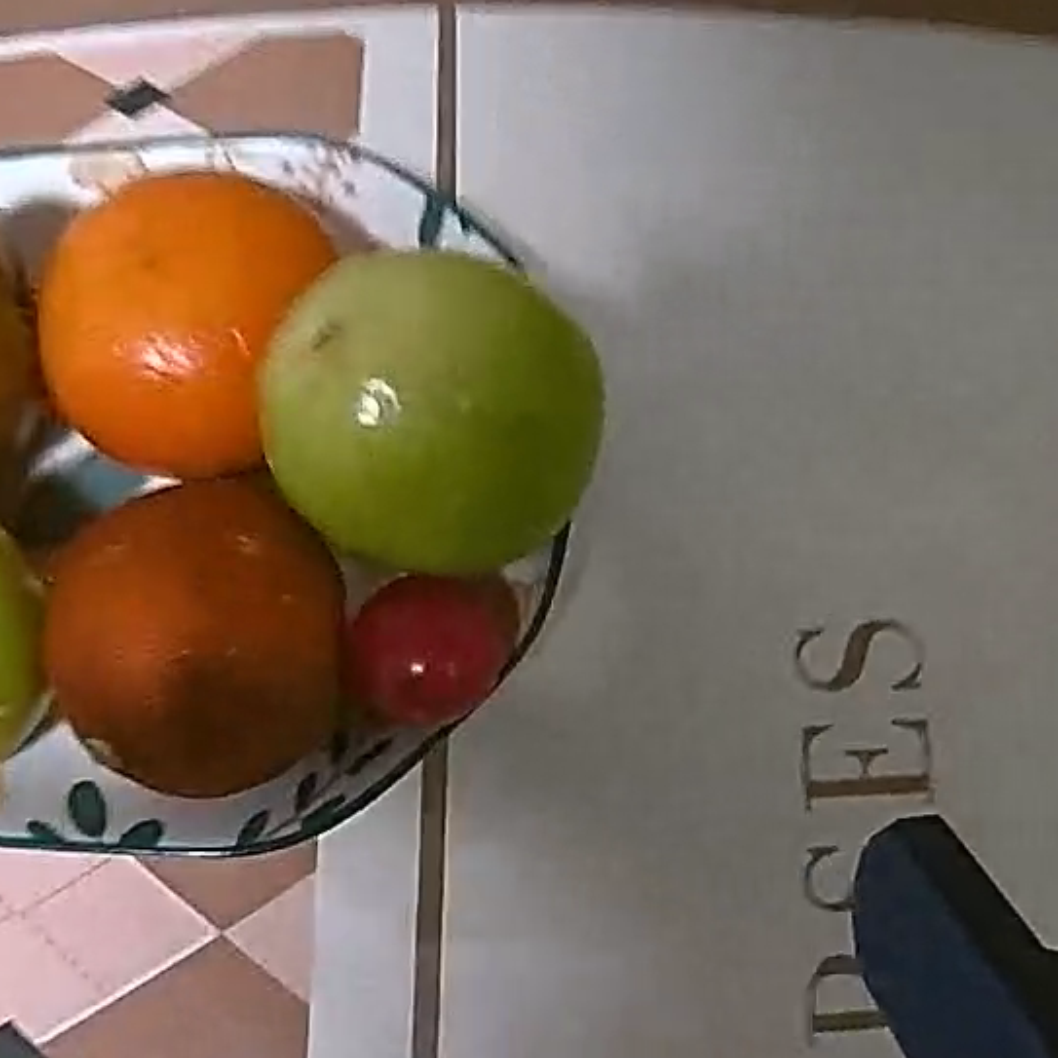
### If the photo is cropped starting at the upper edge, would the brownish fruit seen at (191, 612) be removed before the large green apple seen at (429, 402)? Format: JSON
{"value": "no"}

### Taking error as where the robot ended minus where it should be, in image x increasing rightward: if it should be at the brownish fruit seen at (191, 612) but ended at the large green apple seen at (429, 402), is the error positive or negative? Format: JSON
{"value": "positive"}

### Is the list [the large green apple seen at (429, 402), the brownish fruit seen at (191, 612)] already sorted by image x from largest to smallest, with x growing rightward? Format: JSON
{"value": "yes"}

